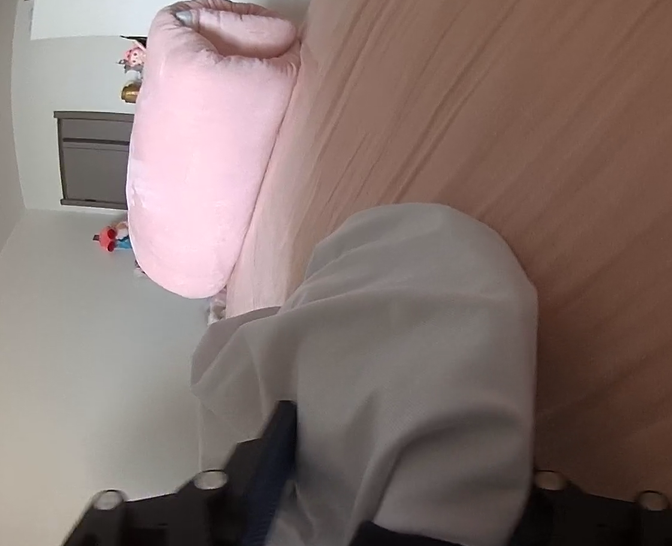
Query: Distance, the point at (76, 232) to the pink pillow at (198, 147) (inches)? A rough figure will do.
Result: Roughly 94 in.
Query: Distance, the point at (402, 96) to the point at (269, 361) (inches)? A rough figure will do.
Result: Roughly 7 in.
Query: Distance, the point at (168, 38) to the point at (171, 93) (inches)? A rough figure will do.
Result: Roughly 5 in.
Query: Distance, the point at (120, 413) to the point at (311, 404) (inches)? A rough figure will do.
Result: Roughly 83 in.
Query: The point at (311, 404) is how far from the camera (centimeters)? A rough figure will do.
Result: Roughly 10 cm.
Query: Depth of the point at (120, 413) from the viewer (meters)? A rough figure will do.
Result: Roughly 1.69 m.
